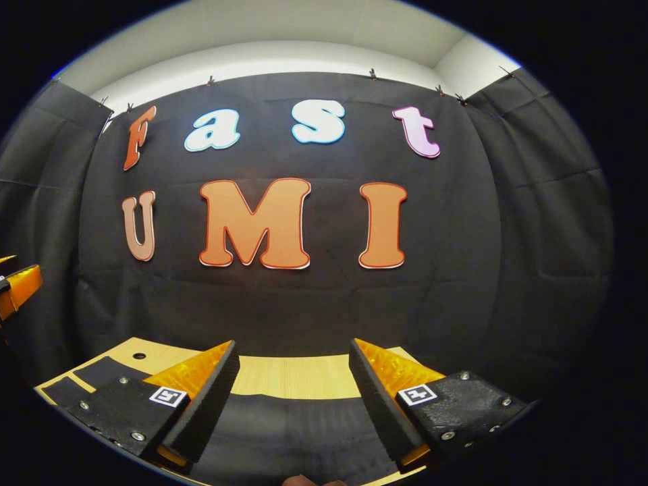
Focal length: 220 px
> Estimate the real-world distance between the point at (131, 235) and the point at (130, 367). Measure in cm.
Estimated: 55.7 cm.
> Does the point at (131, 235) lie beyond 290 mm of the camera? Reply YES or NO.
YES
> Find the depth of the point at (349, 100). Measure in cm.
Estimated at 62.4 cm.
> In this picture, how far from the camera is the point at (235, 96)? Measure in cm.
Looks like 58.2 cm.
